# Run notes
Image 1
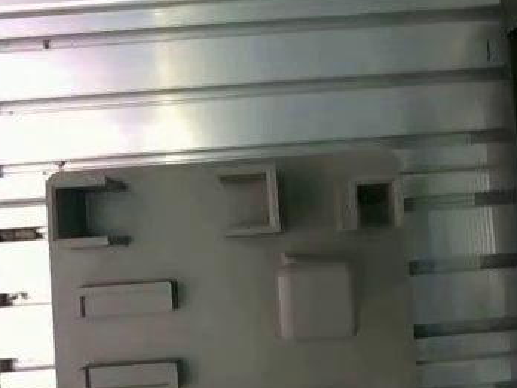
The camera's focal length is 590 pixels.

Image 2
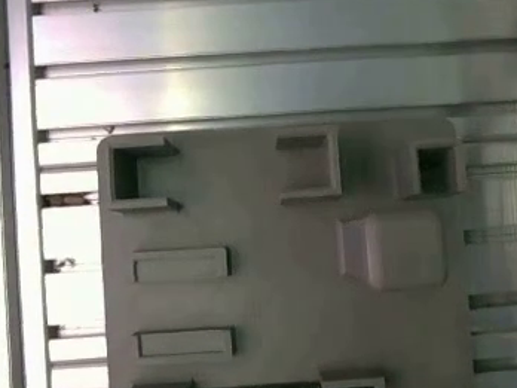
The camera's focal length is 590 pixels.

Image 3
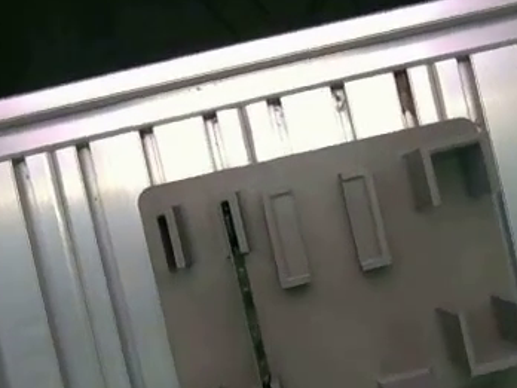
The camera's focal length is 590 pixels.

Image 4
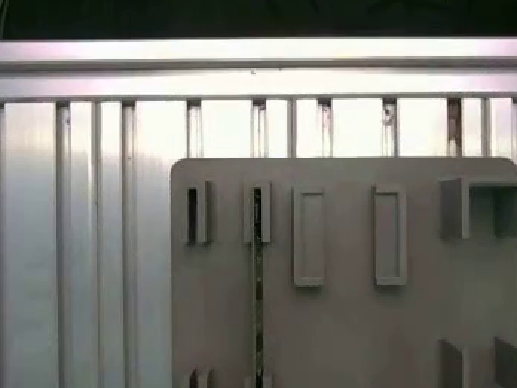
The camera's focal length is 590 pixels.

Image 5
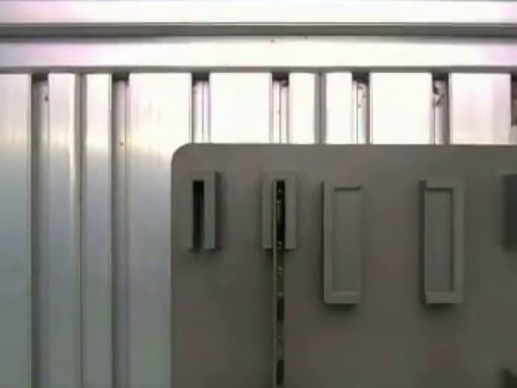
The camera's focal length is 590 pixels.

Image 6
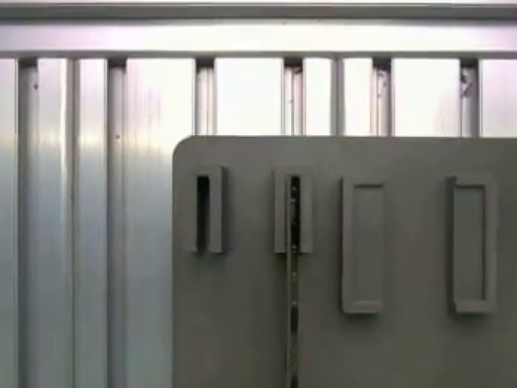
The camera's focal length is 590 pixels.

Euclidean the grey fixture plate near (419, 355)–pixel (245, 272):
8.4 centimeters
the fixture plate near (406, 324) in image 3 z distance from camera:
34.3 centimeters
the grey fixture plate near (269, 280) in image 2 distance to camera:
34.7 centimeters
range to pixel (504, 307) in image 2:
35.2 centimeters
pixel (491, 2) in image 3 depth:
35.6 centimeters
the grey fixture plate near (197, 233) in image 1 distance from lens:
35.7 centimeters
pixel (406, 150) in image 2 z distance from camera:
32.1 centimeters
